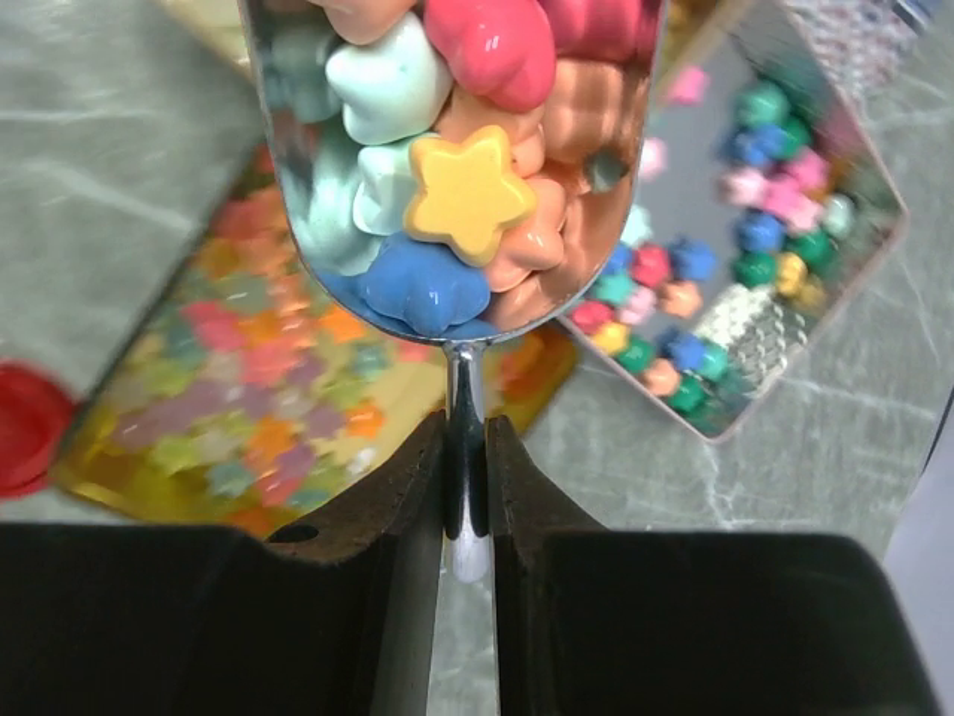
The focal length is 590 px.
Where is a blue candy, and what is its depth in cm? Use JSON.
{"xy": [760, 231], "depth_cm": 33.6}
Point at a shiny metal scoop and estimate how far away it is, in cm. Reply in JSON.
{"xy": [588, 133], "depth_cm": 10.6}
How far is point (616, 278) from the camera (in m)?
0.312
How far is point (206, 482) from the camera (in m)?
0.287
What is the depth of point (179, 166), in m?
0.247
